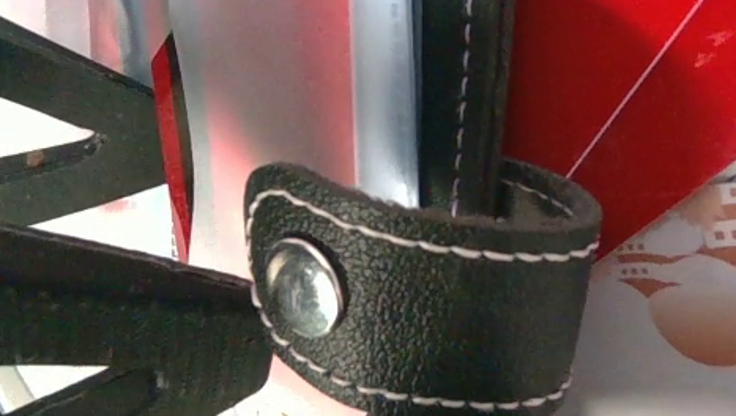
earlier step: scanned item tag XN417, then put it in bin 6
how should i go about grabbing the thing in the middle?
pinch the black strap gently by its flat band, and keep off the round snap so it doesn't pop open.
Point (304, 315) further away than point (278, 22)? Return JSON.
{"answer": false}
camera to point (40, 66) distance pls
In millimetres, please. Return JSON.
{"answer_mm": 116}
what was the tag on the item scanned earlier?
it was XN417
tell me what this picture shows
it's a close-up of a black stitched strap looped around and fastened with a silvery snap, with red and pale printed surfaces behind it and black gripper fingers on the left.
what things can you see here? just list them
a black leather-look strap with white stitching and a shiny round snap, a red surface with a thin pale line, a pale surface with a tan printed design, and black gripper fingers.
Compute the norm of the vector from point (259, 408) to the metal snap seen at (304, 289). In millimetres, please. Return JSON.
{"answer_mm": 93}
